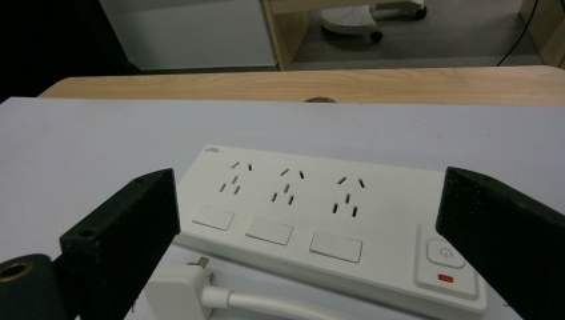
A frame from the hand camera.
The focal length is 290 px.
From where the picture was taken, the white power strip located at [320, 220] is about 19 cm away.
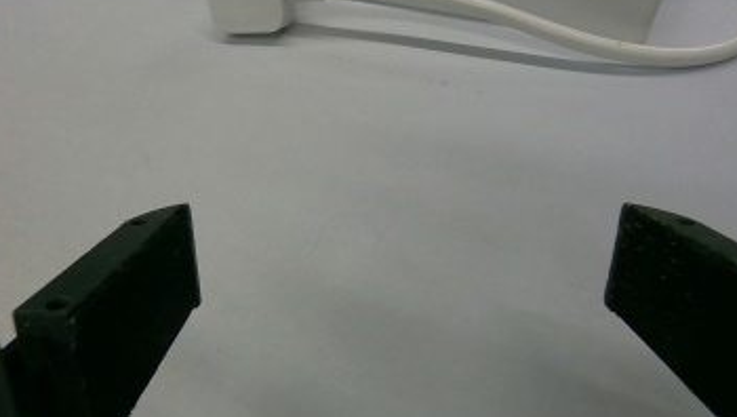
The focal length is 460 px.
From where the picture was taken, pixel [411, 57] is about 19 cm away.
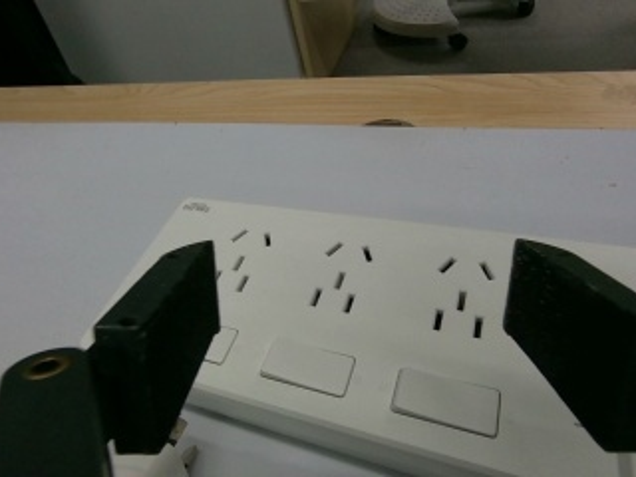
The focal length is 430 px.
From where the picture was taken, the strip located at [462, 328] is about 14 cm away.
